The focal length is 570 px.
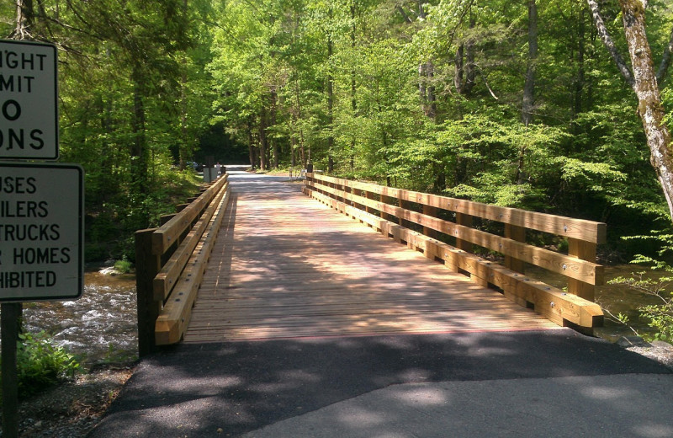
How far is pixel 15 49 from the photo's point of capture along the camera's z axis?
2.37 meters

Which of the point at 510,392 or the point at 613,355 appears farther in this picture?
the point at 613,355

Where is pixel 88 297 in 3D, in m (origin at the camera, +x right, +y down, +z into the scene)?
(-5.14, 1.63, 11.84)

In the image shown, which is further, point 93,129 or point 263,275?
point 93,129

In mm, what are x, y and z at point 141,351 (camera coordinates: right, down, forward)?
(-1559, 1061, 4574)

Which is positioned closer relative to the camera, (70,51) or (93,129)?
(70,51)

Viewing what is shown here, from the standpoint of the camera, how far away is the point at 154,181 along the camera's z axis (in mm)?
20547

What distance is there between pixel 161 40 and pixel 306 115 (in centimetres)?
2761

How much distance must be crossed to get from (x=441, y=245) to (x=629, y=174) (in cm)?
1256

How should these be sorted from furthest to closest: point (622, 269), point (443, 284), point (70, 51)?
point (622, 269) → point (70, 51) → point (443, 284)

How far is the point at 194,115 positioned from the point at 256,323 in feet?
96.7

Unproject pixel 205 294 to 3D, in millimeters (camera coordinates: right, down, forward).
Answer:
(-1499, 863, 6547)

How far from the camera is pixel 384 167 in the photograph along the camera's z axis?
20.2 meters

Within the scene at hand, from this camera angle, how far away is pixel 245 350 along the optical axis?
4.61 metres

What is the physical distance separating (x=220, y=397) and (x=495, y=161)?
16.3 m

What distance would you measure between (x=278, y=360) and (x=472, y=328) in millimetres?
1845

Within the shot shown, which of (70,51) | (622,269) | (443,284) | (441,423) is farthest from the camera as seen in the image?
(622,269)

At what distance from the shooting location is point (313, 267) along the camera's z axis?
27.2ft

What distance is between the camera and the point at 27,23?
863 centimetres

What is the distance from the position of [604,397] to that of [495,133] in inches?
546

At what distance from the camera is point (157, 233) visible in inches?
181

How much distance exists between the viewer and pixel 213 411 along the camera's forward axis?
3475 mm

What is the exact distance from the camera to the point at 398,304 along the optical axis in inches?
241
